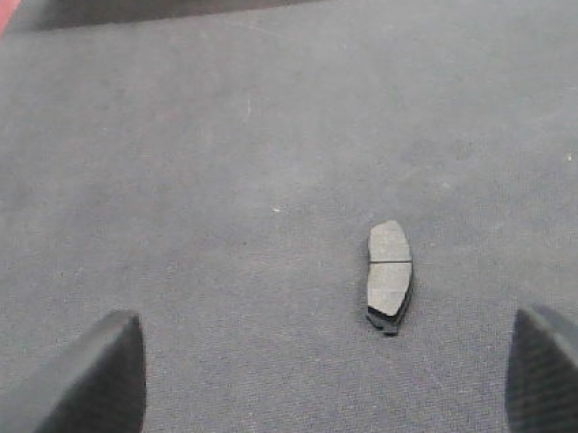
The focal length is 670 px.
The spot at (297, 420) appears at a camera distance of 45cm.
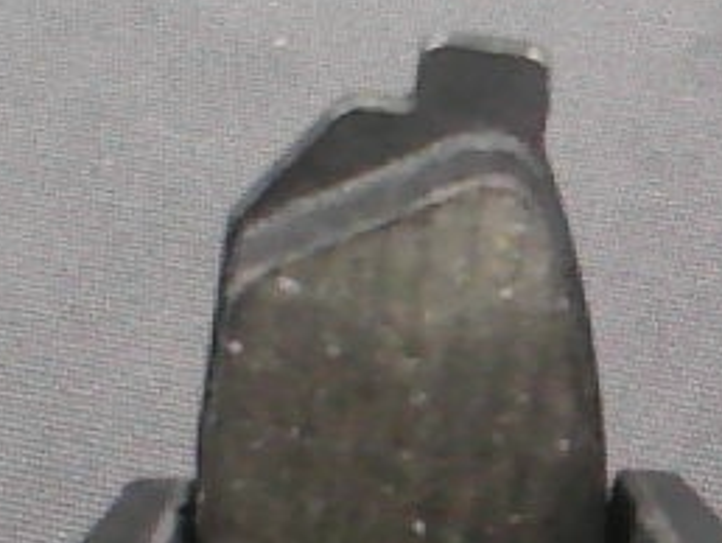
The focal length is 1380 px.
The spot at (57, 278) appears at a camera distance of 46cm.
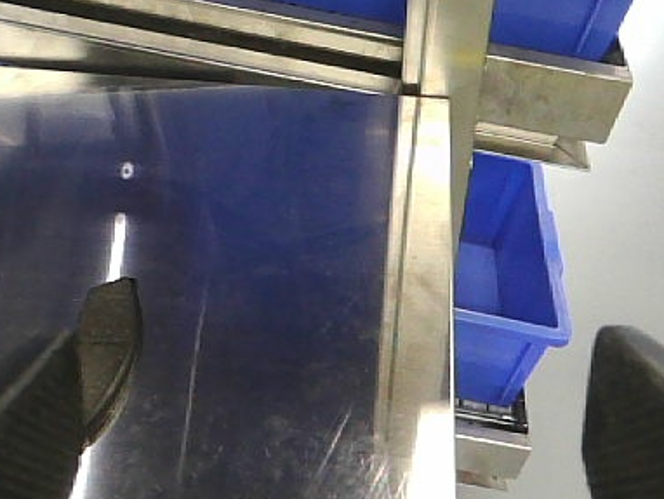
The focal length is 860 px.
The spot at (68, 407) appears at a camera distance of 11cm.
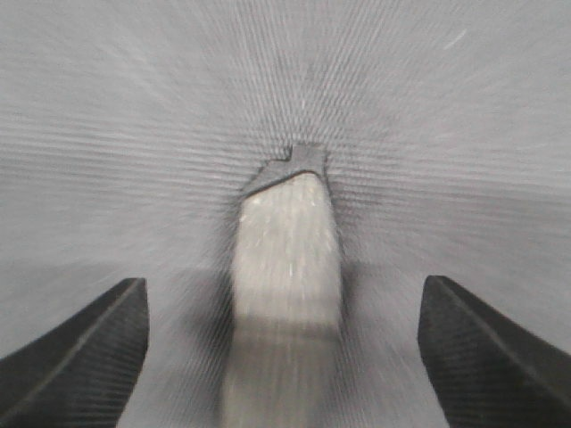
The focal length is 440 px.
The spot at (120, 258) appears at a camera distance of 17cm.
